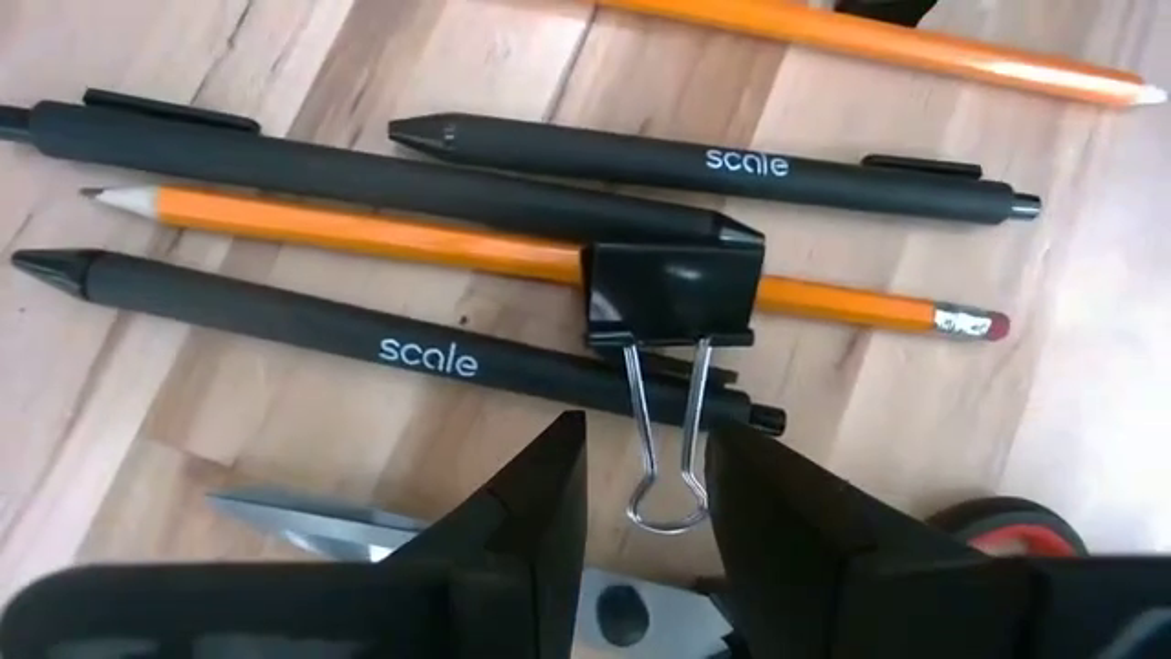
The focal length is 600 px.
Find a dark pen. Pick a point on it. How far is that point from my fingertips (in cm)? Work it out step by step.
Where the fingertips would meet: at (654, 431), depth ≈ 10.9 cm
Dark pen: at (901, 185), depth ≈ 13.0 cm
Ahead = object depth − fingertip depth = 13.0 − 10.9 = 2.1 cm
Right of the fingertips ≈ 5.6 cm
Down from the fingertips ≈ -5.0 cm
Straight-line distance = √(ahead² + right² + down²) = √(2.1² + 5.6² + (-5.0)²) = 7.8 cm
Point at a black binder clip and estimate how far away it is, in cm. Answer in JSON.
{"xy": [668, 286], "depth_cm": 10.8}
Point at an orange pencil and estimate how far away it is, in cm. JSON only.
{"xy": [189, 209], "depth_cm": 10.8}
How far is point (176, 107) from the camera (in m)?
0.109
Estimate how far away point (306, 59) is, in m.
0.117
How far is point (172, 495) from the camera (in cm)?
10.8
